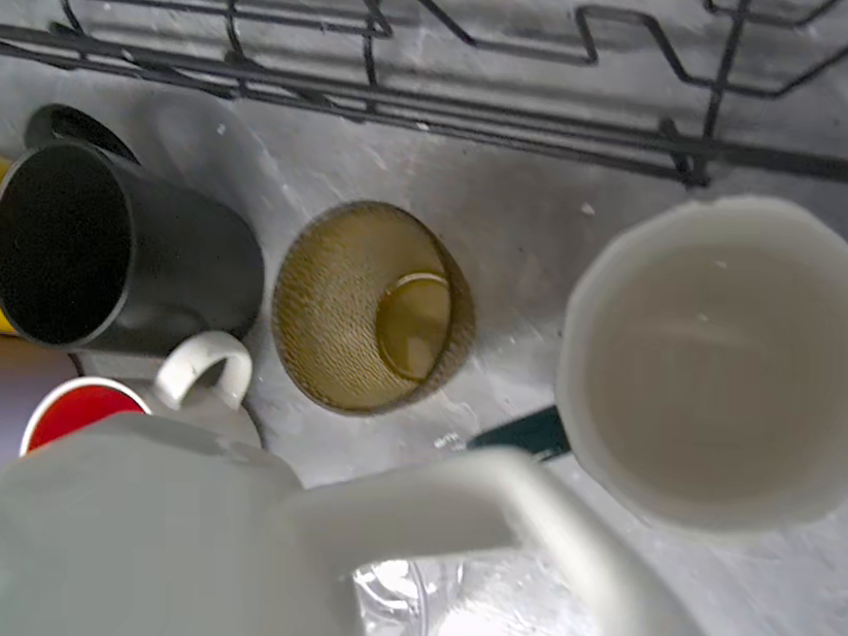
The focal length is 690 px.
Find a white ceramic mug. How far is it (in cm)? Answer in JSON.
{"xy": [210, 404], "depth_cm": 32.3}
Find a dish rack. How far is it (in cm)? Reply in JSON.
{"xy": [677, 0], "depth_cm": 28.1}
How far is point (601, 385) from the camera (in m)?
0.203
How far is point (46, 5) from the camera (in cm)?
40.3
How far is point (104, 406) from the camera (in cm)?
30.4
